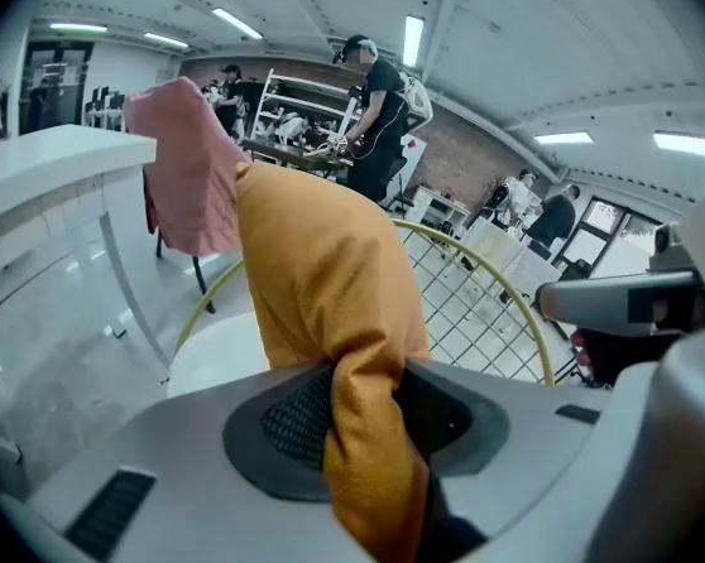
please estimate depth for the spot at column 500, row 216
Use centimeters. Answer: 202.8 cm
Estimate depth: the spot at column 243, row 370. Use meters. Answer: 0.254 m
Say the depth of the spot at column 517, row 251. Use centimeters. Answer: 108.4 cm
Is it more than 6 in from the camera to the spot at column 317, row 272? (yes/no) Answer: No
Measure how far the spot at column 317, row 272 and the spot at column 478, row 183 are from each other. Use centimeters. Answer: 474.1 cm
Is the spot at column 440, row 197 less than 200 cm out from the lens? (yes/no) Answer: No
